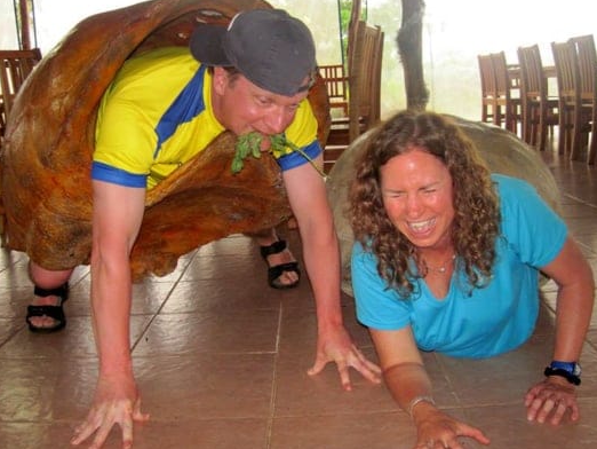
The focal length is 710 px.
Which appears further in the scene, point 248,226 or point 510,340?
point 248,226

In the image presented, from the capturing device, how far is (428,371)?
196cm

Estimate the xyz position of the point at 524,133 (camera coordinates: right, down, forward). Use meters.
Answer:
(2.43, -0.98, 7.62)

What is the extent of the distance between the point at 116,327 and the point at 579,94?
549cm

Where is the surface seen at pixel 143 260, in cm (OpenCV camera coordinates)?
(-53, 12, 243)

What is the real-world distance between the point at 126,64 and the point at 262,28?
2.16 ft

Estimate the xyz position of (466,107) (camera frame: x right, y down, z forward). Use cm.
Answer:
(263, -184, 1113)

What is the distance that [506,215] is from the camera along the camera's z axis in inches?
64.1

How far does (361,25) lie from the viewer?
13.3ft

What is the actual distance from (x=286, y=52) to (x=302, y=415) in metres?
0.87

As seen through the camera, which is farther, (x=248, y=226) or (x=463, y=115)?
(x=463, y=115)

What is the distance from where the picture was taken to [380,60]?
4.56m

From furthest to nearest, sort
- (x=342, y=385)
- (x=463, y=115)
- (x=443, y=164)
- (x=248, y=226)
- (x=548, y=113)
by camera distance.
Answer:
(x=463, y=115) → (x=548, y=113) → (x=248, y=226) → (x=342, y=385) → (x=443, y=164)

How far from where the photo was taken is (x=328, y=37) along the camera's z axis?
9.40 meters

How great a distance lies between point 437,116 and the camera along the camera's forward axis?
5.26ft

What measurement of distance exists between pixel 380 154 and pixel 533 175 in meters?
1.21

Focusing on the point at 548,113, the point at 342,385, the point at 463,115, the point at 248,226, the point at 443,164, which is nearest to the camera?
the point at 443,164

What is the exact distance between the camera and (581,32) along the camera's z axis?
10.0 meters

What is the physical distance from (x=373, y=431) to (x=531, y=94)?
638 centimetres

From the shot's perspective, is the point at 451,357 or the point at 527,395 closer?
the point at 527,395

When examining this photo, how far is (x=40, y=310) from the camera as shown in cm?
251

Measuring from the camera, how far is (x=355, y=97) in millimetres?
3892

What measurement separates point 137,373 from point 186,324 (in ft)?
1.43
